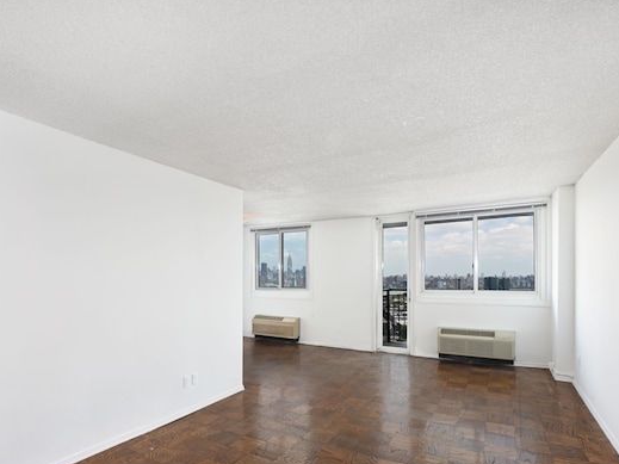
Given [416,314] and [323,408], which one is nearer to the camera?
[323,408]

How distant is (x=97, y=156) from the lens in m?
2.88

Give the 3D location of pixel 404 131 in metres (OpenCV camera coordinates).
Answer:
(0.67, -0.70, 2.53)

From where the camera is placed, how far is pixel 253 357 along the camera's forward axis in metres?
5.85

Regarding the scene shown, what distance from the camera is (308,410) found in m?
3.57

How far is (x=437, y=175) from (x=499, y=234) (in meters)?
2.36

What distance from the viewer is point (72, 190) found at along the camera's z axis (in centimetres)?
271

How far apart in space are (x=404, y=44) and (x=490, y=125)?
1186 millimetres

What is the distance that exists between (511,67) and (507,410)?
3.21 metres

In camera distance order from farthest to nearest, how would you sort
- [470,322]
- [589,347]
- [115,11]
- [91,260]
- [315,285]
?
1. [315,285]
2. [470,322]
3. [589,347]
4. [91,260]
5. [115,11]

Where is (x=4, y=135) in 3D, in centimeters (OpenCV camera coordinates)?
(-190, -60, 235)

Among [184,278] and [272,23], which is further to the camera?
[184,278]

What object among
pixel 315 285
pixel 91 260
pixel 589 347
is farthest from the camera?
pixel 315 285

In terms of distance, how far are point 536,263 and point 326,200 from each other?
10.2 ft

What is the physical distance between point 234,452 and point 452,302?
3953 millimetres

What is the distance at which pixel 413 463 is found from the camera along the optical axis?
8.40 feet

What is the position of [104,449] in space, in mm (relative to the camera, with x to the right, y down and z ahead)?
(-1526, 1619, 2781)

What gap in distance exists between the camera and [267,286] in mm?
7574

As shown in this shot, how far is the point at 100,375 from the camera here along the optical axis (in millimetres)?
2808

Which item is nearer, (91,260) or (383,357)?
(91,260)

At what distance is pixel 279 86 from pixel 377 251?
187 inches

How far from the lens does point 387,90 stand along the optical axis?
1945 millimetres

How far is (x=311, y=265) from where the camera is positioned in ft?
22.7
